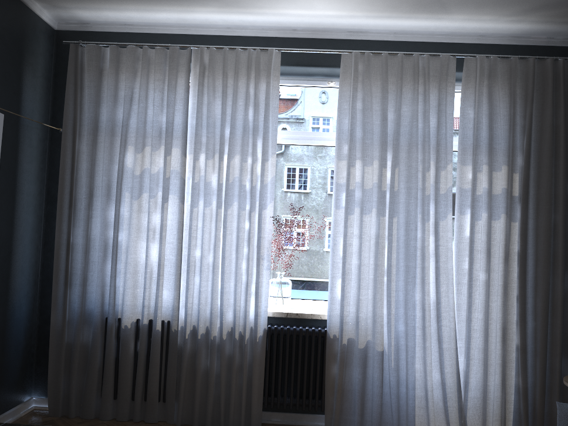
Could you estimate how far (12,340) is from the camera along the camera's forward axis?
12.1 ft

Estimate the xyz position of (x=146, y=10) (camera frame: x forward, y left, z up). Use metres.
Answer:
(3.83, 1.00, 1.48)

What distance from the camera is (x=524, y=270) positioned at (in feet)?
12.0

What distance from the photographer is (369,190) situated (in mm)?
3751

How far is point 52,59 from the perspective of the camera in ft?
13.5

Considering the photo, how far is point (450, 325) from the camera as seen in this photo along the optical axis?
12.0ft

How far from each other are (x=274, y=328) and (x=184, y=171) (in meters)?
1.33

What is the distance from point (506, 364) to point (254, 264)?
1921mm

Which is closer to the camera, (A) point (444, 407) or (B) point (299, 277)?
(A) point (444, 407)

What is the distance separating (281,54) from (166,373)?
2.56 m

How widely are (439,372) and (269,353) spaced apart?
1220 mm

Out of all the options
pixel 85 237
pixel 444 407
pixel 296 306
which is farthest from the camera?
pixel 296 306

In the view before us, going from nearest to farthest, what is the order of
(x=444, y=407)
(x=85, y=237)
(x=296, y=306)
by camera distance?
1. (x=444, y=407)
2. (x=85, y=237)
3. (x=296, y=306)

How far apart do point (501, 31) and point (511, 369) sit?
2.46m

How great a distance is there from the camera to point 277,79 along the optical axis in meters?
3.87

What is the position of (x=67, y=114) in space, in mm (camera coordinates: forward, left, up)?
(3905, 1613, 737)

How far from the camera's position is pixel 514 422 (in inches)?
144

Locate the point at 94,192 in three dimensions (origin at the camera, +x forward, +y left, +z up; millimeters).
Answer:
(3903, 1420, 155)

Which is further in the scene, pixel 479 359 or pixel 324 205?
pixel 324 205

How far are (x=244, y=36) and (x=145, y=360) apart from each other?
2.57 m

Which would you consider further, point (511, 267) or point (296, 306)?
point (296, 306)

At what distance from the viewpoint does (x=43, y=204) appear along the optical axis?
13.3 ft

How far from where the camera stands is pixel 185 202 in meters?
3.83
